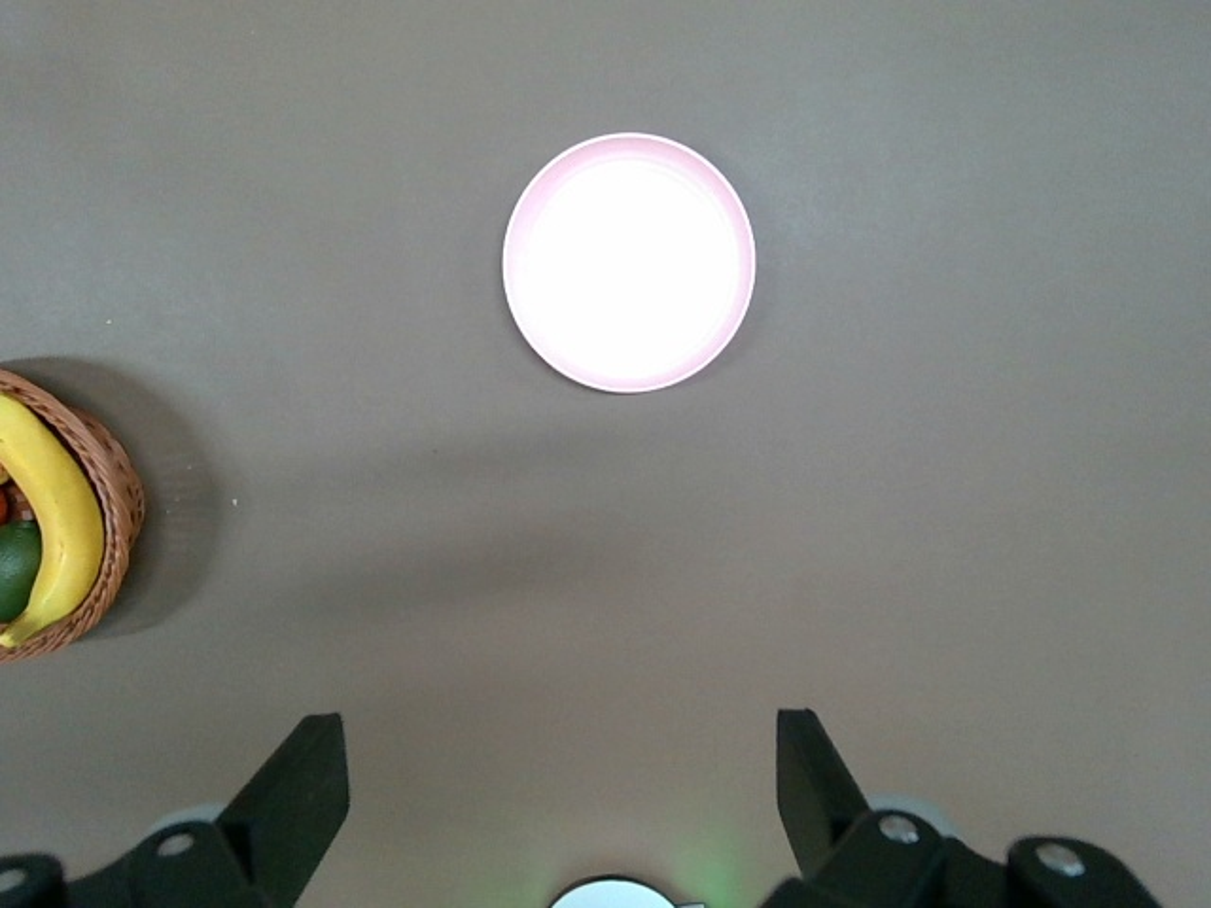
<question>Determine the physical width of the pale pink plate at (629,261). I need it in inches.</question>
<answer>About 7.7 inches across.</answer>
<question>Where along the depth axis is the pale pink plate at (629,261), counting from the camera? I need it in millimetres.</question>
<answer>Close to 578 millimetres.</answer>
